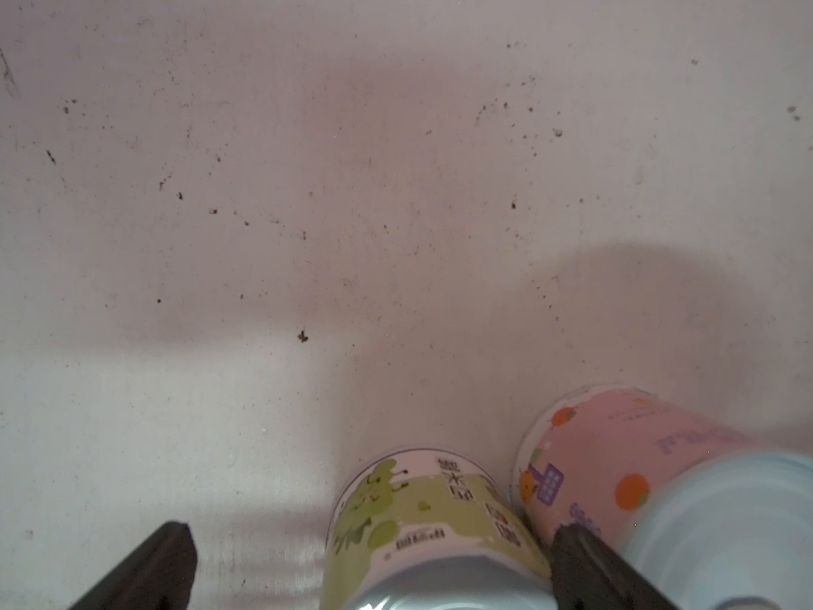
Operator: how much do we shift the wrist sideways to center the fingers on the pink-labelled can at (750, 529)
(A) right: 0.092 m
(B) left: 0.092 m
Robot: (A) right: 0.092 m
